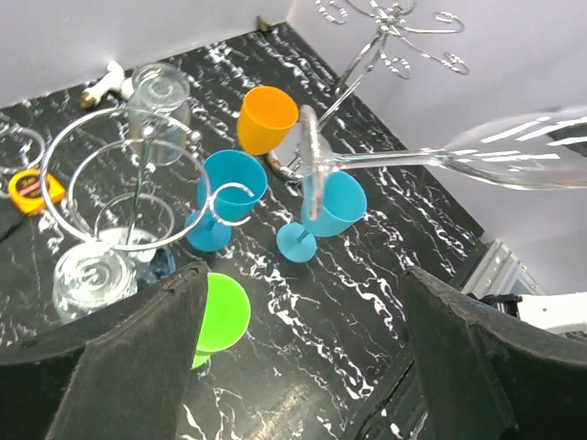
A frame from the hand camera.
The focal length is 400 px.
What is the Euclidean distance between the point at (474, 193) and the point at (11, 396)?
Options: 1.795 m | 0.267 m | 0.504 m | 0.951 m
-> 0.951 m
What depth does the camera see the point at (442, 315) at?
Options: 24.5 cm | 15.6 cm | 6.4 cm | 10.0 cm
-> 10.0 cm
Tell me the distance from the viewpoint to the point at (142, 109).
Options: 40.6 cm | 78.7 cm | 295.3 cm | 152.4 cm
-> 40.6 cm
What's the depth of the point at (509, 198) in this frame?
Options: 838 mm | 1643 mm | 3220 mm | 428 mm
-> 838 mm
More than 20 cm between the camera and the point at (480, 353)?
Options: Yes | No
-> No
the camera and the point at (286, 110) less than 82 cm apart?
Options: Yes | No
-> Yes
